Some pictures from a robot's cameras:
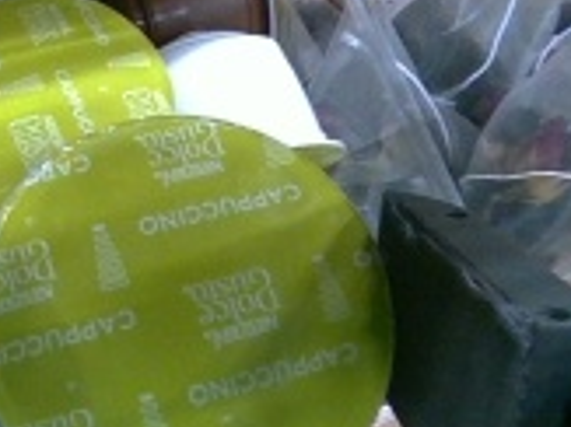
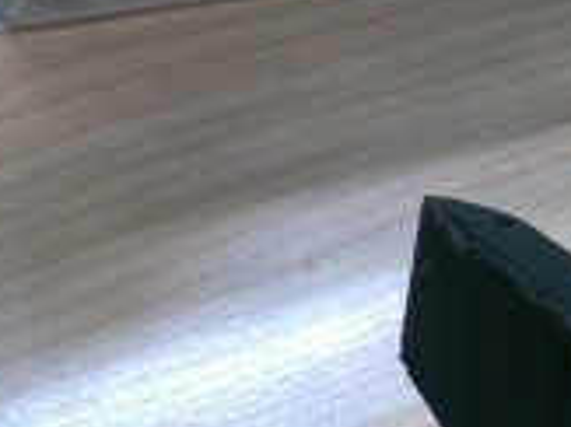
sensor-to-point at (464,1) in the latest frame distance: 0.263 m
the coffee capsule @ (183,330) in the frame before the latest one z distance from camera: 0.084 m
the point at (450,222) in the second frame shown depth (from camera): 0.104 m
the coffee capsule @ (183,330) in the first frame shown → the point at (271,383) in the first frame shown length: 0.013 m
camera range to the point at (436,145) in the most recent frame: 0.219 m
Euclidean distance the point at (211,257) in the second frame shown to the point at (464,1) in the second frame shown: 0.138 m
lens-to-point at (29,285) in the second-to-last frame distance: 0.081 m
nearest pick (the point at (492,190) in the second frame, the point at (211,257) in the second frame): the point at (211,257) in the second frame
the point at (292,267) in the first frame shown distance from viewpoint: 0.091 m
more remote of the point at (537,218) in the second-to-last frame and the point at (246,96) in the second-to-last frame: the point at (537,218) in the second-to-last frame
